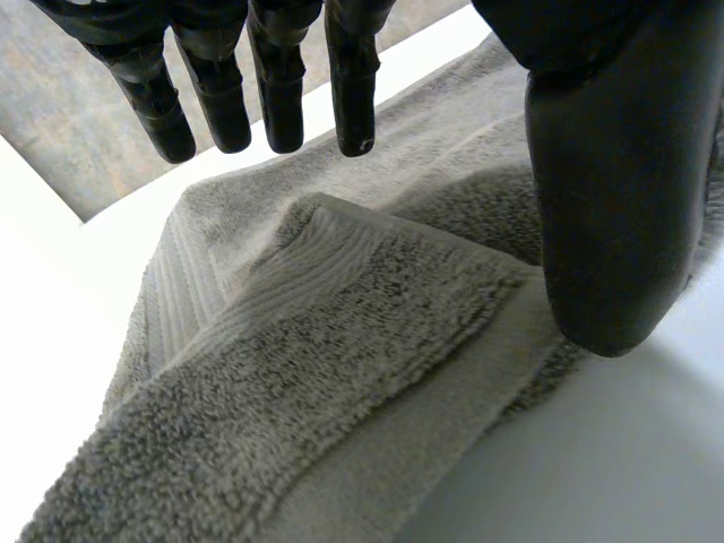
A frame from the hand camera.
Looking at this photo, is the surface at column 466, row 79 or the surface at column 25, row 104 farther from where the picture was taken?
Answer:
surface at column 25, row 104
What's farther from the viewpoint: the surface at column 86, row 149 or the surface at column 319, row 175?
Answer:
surface at column 86, row 149
Depth reading at the surface at column 312, row 104 in cm? Just the number.
Answer:
65.8
